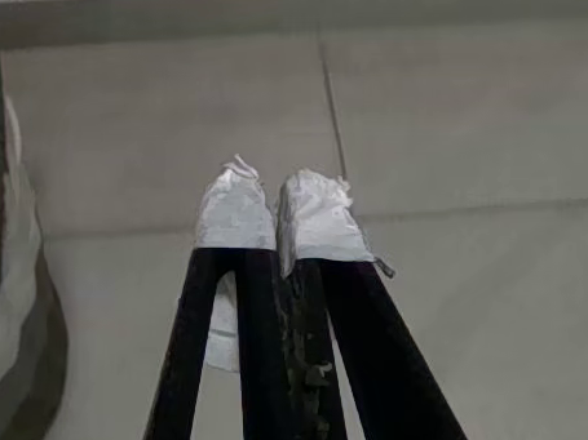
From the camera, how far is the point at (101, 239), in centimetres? 80.1 cm
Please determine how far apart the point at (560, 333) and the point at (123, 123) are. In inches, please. 18.7 in
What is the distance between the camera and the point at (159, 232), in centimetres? 80.9 cm
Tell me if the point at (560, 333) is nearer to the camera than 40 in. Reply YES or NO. YES
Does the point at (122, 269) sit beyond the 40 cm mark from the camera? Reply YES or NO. YES
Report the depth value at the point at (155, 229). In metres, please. 0.810 m
